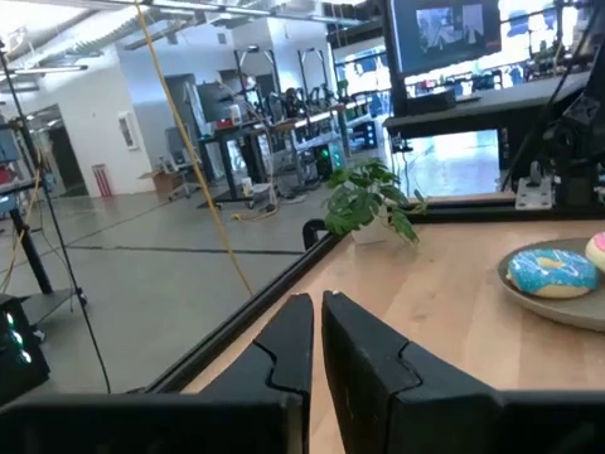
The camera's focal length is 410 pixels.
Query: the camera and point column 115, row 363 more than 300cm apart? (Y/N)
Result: N.
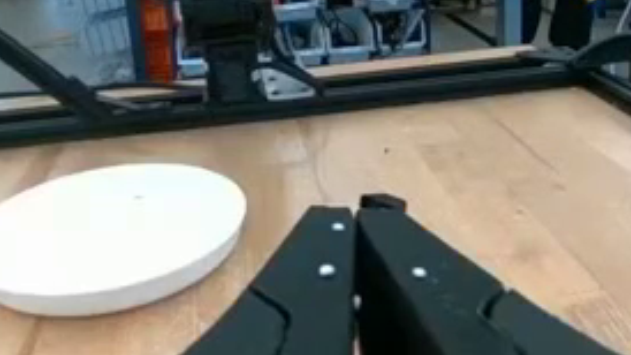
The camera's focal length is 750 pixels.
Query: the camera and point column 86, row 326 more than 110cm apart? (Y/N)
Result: N.
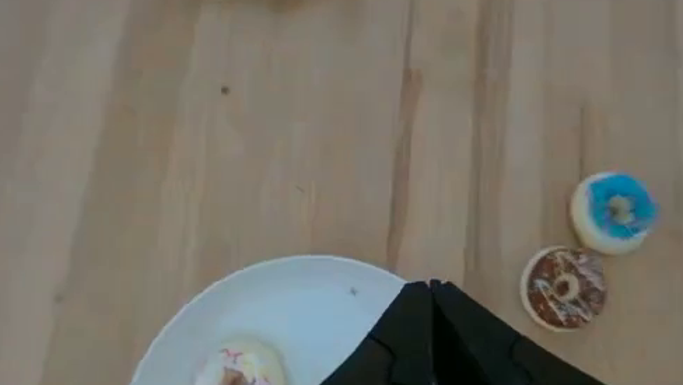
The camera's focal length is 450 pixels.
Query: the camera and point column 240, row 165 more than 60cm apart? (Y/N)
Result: N.
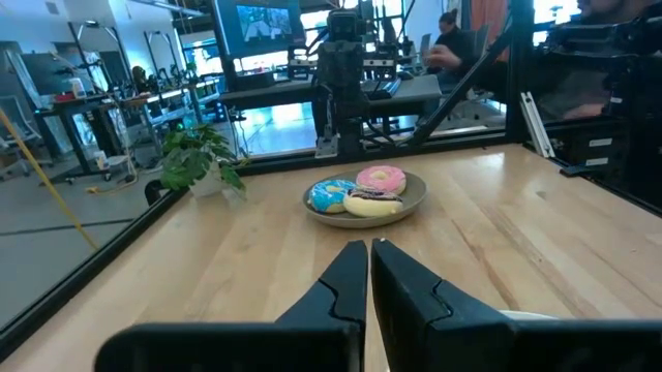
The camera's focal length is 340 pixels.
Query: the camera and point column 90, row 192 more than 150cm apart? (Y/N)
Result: Y.
